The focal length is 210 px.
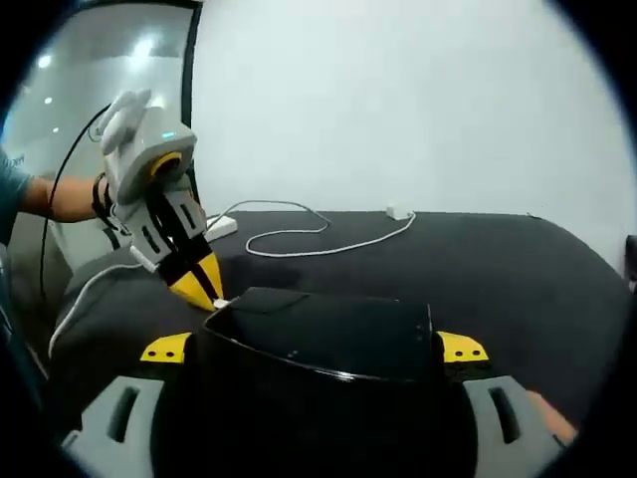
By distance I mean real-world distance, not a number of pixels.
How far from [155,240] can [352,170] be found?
1.626 ft

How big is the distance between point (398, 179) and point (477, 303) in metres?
0.414

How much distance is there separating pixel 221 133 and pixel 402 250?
0.850m

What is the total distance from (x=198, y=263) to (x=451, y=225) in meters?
0.402

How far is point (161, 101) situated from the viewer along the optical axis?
67.6cm

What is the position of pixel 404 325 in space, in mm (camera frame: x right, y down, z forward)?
(49, 48, 104)

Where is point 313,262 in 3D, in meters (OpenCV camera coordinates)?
(-0.005, 0.028, 0.261)

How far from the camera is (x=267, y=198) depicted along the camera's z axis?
0.727 metres

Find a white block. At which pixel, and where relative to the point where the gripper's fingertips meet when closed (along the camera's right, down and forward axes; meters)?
(224, 228), offset (-0.222, -0.080, 0.317)

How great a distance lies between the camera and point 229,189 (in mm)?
819

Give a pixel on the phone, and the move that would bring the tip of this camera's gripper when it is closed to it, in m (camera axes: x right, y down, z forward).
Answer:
(318, 334), offset (-0.010, 0.002, -0.010)

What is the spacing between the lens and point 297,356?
11.0cm

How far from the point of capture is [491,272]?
0.542ft

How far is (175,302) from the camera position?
18.5 cm

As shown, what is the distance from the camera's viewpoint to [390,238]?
31.3cm

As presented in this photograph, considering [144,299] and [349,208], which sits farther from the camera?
[349,208]

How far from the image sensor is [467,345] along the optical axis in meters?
0.068

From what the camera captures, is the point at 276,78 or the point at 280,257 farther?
the point at 276,78

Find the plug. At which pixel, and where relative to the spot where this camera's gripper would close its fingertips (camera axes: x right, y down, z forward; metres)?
(221, 302), offset (-0.101, 0.004, 0.049)

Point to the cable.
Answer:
(317, 231)

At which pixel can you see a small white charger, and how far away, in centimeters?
(401, 211), 42.5 centimeters

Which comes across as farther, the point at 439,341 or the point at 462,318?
the point at 462,318
